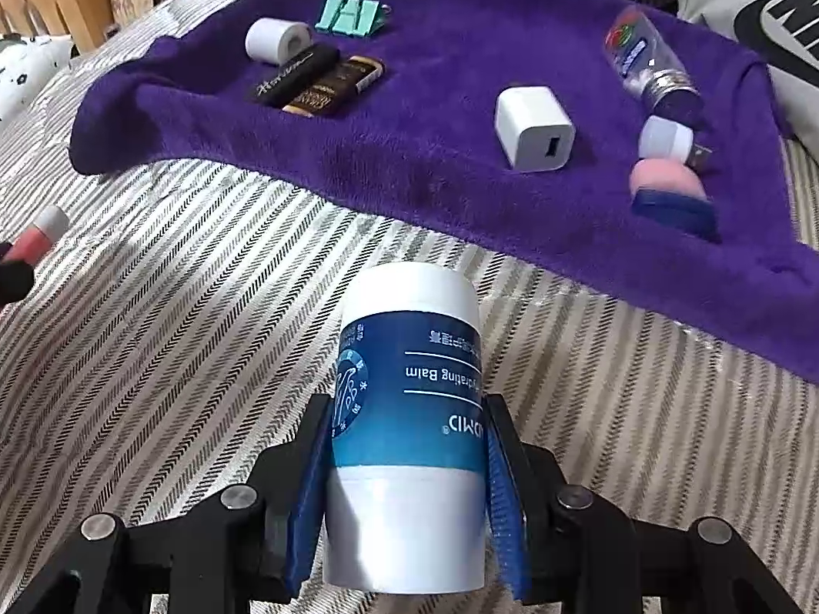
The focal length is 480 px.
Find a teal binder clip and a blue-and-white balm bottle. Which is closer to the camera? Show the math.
Teal binder clip: at (347, 15), depth ≈ 26.9 cm
Blue-and-white balm bottle: at (406, 481), depth ≈ 8.6 cm
Compare the depths: 8.6 < 26.9
Answer: blue-and-white balm bottle
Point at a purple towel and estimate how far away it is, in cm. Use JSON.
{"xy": [416, 151], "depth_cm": 16.1}
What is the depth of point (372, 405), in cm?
9.4
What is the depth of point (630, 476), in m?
0.13
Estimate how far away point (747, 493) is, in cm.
12.2
